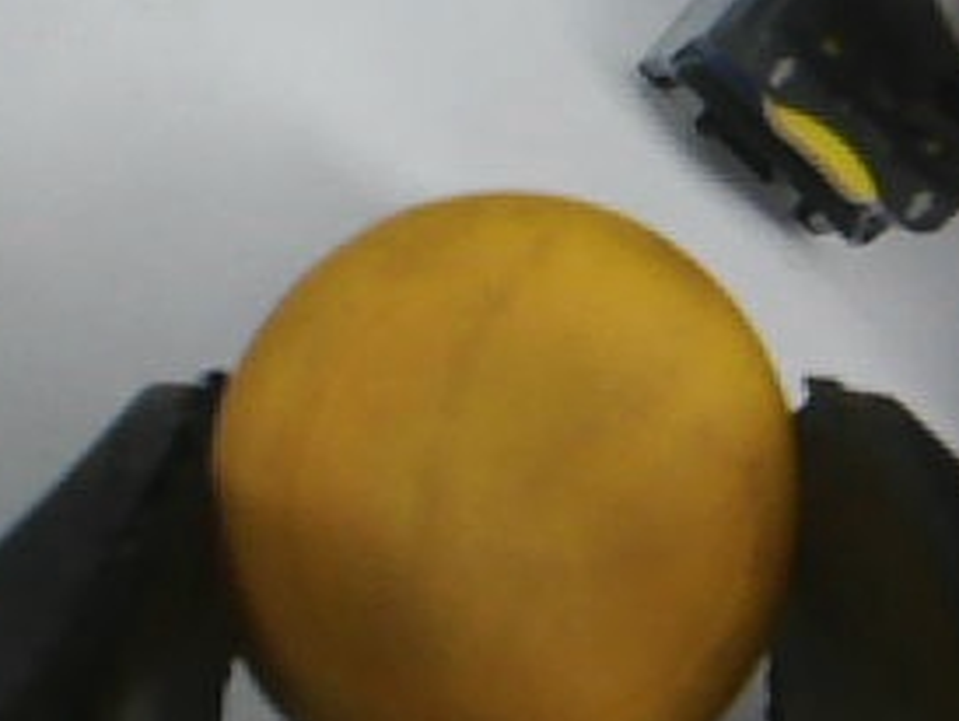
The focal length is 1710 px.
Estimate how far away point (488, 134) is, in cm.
19.2
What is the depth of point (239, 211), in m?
0.184
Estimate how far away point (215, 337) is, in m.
0.183
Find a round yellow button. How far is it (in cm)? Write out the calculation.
Pixel: (502, 449)
Opposite edges: (225, 544), (793, 459)
Size in the image = sqrt((793 - 225)**2 + (544 - 459)**2) = 574 px
Physical size ~ 3.9 cm
Depth = focal length * physical size / size in the image = 1710 * 3.9 / 574 = 11.6 cm
